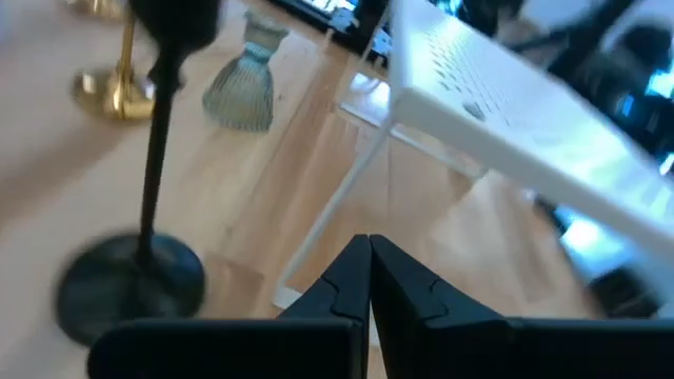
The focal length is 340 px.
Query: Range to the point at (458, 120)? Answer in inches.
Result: 5.0 inches
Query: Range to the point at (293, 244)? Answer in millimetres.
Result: 255 millimetres
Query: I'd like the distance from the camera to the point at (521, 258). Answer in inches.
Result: 16.0 inches
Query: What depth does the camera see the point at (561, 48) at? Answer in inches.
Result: 24.7 inches
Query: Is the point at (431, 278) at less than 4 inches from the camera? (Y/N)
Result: Y
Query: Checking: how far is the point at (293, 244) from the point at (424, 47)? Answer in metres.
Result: 0.159 metres
